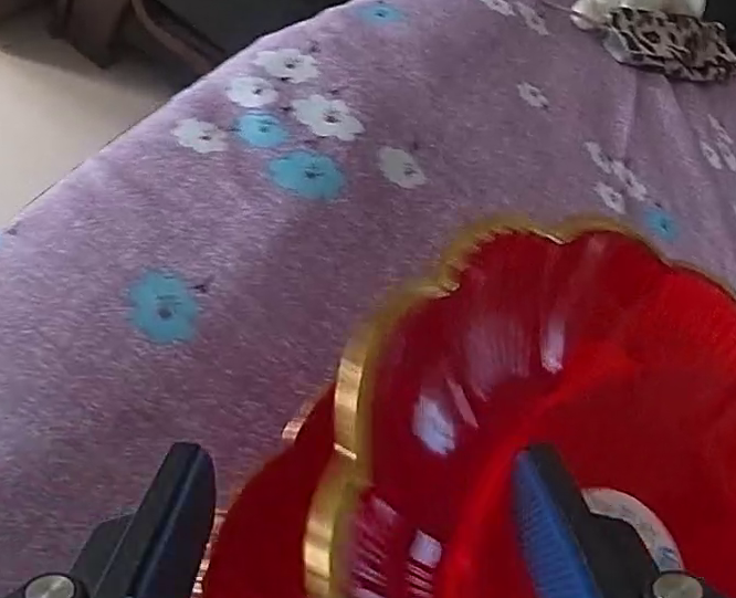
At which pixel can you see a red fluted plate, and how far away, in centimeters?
(602, 375), 15.3 centimeters

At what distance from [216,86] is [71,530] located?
175 mm

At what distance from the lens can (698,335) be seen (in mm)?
163

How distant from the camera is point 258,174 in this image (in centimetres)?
22.6

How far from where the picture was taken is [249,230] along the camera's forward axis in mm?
213

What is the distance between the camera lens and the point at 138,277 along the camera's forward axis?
0.624 feet

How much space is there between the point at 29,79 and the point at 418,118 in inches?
45.55

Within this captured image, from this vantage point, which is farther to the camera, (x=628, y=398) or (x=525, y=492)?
(x=628, y=398)

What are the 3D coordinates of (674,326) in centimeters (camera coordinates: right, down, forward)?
(7.9, 0.7, 16.2)

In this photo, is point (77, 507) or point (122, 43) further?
point (122, 43)

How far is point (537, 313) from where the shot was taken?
0.481ft

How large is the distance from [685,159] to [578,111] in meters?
0.092

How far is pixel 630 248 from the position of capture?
0.520 feet

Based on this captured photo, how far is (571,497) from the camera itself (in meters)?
0.098

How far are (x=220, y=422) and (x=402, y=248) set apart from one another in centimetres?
9.4

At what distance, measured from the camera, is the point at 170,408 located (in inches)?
6.86

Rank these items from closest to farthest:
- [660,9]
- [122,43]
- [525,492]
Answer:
[525,492], [660,9], [122,43]

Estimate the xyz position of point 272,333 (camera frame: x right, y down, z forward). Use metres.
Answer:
(-0.028, 0.010, 0.198)
